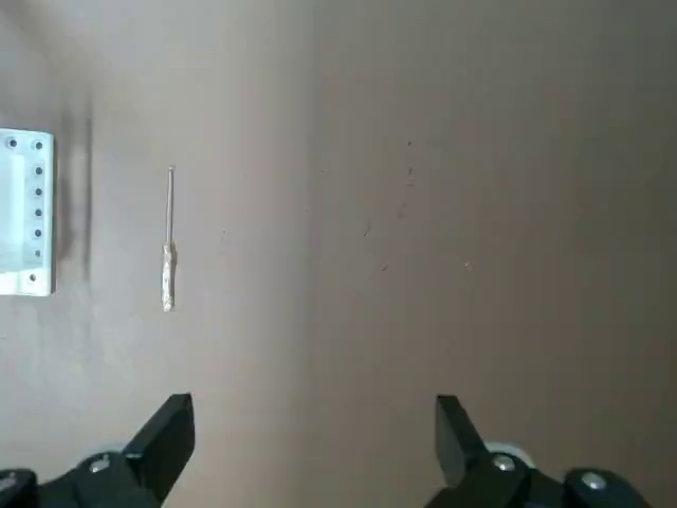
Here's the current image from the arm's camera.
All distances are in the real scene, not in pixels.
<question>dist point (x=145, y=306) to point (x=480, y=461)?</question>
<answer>0.556 m</answer>
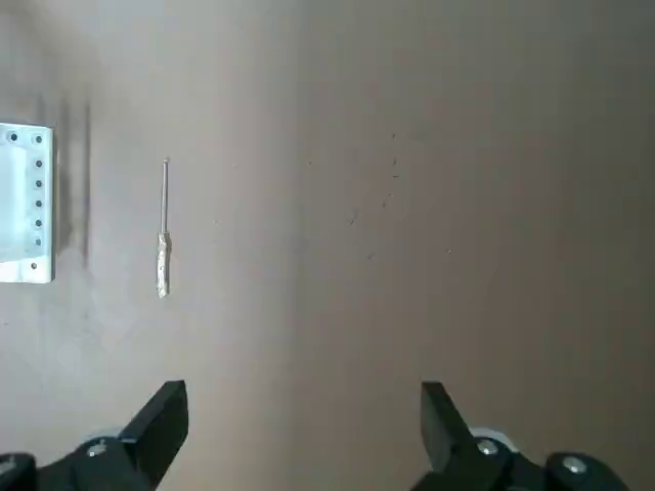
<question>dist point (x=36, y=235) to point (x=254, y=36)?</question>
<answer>0.411 m</answer>
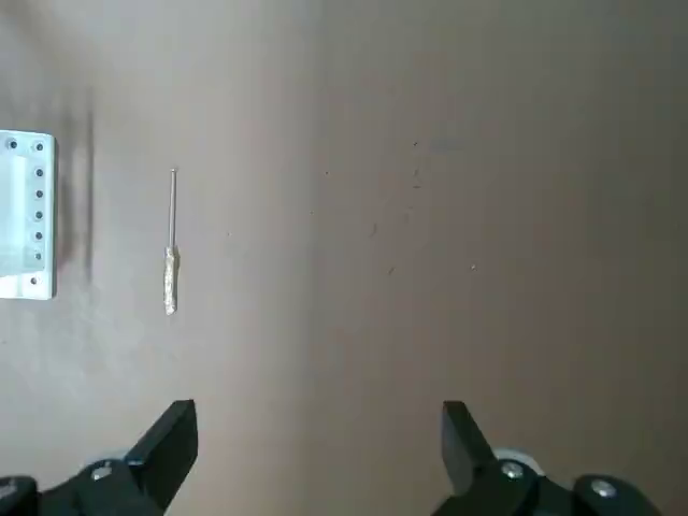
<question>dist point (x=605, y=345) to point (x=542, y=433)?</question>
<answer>0.154 m</answer>
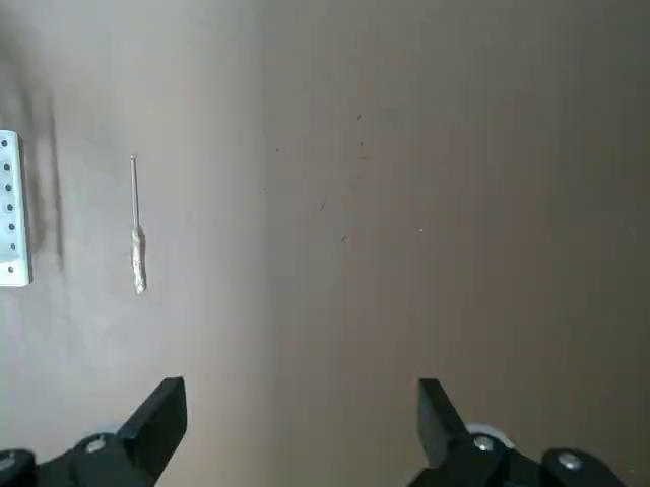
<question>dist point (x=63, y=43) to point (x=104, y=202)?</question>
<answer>0.219 m</answer>
